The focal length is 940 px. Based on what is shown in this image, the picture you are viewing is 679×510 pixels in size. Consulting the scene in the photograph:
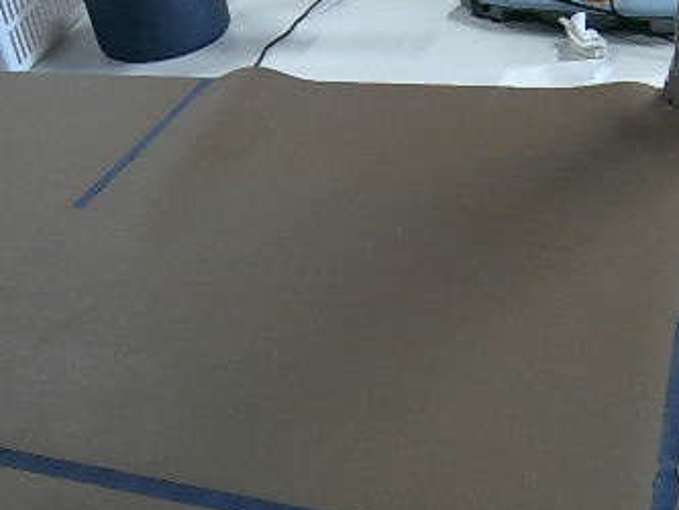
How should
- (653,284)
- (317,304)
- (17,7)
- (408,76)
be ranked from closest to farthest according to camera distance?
(653,284) < (317,304) < (408,76) < (17,7)

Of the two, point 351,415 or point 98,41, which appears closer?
point 351,415

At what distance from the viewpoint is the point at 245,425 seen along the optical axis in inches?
17.69

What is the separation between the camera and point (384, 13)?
1126mm

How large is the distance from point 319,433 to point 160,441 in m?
0.08

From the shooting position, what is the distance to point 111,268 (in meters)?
0.58

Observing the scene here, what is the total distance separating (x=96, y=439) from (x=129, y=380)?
0.136 feet

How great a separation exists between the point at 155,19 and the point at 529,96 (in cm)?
55.0

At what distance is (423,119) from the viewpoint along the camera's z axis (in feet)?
2.21

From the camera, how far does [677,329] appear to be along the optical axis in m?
0.45

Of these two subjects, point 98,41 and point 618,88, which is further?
point 98,41

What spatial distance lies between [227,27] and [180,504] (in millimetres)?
833

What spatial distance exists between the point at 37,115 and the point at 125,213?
19.9cm

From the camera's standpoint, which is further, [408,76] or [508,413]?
[408,76]

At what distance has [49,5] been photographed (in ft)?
3.81

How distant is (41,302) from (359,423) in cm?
22.7

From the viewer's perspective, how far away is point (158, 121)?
74.0 centimetres

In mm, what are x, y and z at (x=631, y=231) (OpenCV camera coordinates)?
(164, -13, 525)

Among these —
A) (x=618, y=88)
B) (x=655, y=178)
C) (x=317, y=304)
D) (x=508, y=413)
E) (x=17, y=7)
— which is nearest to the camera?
(x=508, y=413)

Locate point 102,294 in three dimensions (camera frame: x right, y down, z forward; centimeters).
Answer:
(-13.8, 2.4, 56.0)

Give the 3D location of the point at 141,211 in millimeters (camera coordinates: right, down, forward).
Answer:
(-130, -29, 633)

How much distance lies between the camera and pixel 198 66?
1083 millimetres

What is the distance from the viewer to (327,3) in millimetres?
1179
